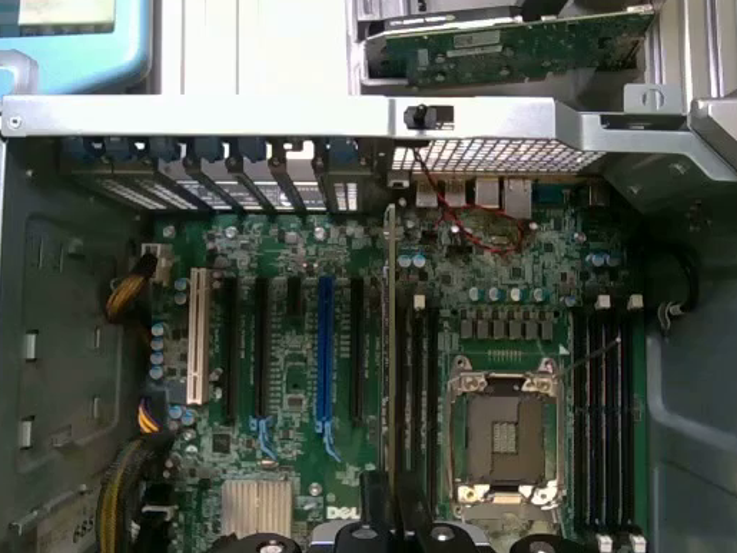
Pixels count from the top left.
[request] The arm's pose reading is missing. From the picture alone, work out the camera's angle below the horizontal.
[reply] 83°.
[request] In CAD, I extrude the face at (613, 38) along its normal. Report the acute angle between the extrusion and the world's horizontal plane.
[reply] 3°.
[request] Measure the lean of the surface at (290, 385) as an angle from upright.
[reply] 87°.
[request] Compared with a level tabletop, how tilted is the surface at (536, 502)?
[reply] 18°.
